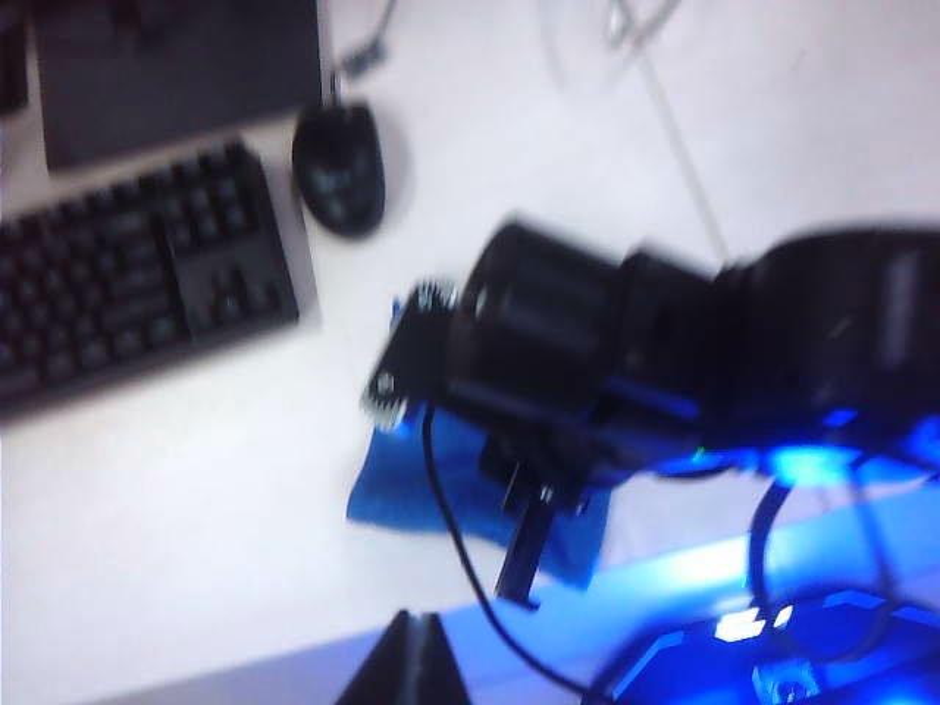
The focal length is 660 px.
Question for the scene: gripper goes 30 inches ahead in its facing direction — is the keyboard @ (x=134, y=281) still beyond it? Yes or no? No.
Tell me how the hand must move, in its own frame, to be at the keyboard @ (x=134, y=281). Left by 22.5 centimeters, down by 9.4 centimeters, forward by 34.5 centimeters.
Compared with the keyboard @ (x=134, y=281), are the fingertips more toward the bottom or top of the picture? Bottom.
